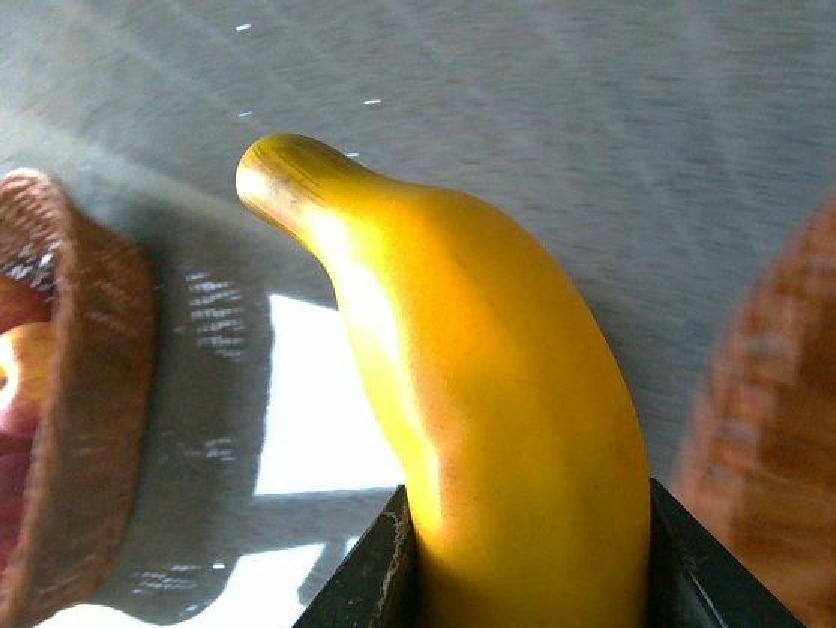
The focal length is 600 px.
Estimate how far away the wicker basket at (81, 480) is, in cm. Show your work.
Real size ≈ 25.5 cm
Opposite edges: (77, 209), (77, 601)
Size in the image = 601 − 209 = 392 px
Depth = focal length × real size / size in the image = 600 × 25.5 / 392 = 39.0 cm
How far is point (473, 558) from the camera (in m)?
0.079
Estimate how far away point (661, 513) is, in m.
0.088
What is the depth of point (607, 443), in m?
0.082
